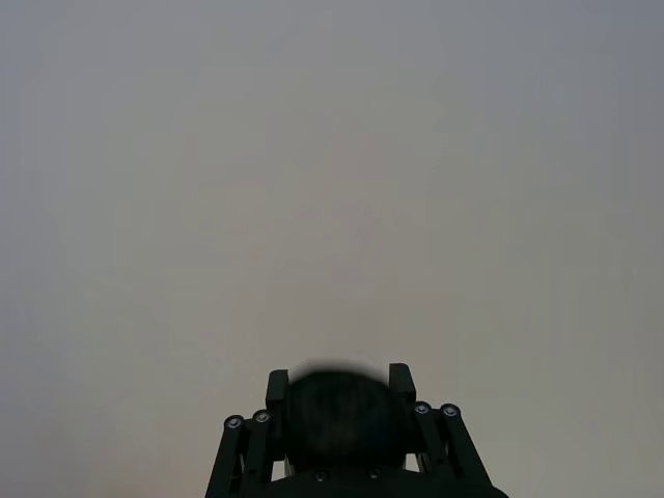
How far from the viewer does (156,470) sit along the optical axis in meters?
0.358

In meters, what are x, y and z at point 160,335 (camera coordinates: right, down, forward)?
(-0.137, 0.070, 0.329)

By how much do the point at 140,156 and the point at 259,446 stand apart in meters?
0.245

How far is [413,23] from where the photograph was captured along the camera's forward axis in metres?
0.276

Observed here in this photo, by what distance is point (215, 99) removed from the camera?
11.35 inches

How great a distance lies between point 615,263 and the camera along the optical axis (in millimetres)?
315

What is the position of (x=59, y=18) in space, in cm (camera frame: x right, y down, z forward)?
(-18.4, -15.8, 27.6)

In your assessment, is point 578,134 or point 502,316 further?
point 502,316

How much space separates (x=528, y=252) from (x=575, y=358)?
0.103 meters

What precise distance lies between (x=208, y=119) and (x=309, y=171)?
8.1 centimetres

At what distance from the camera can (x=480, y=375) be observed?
33.7 centimetres

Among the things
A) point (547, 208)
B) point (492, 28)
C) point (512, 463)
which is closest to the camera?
point (492, 28)

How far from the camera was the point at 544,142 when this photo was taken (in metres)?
0.294

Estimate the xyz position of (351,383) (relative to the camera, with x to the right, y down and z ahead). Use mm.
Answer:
(7, 45, 138)

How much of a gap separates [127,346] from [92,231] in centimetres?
9.6

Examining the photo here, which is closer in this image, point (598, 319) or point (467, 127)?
point (467, 127)

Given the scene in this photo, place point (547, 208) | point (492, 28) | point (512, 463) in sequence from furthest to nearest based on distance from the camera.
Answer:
1. point (512, 463)
2. point (547, 208)
3. point (492, 28)

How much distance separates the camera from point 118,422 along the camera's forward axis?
347mm

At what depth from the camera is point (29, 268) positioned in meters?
0.317

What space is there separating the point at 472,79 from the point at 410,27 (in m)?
0.056

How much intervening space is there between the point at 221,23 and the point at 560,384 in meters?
0.383

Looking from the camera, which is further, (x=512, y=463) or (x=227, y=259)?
(x=512, y=463)

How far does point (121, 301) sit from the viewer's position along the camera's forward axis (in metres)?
0.323
